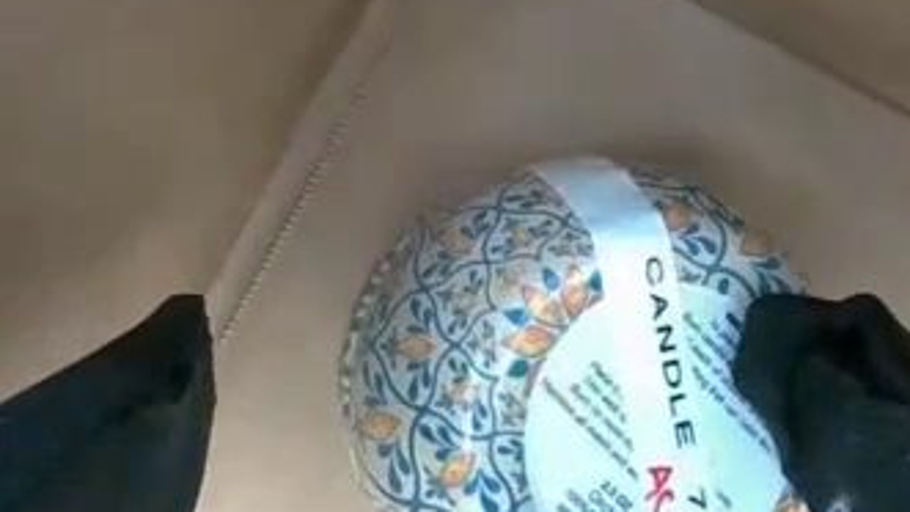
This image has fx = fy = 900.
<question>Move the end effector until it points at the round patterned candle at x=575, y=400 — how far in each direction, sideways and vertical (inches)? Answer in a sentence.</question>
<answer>0.3 inches to the right and 0.2 inches down should do it.</answer>
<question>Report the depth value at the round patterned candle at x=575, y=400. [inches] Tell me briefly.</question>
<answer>About 4.2 inches from the camera.</answer>
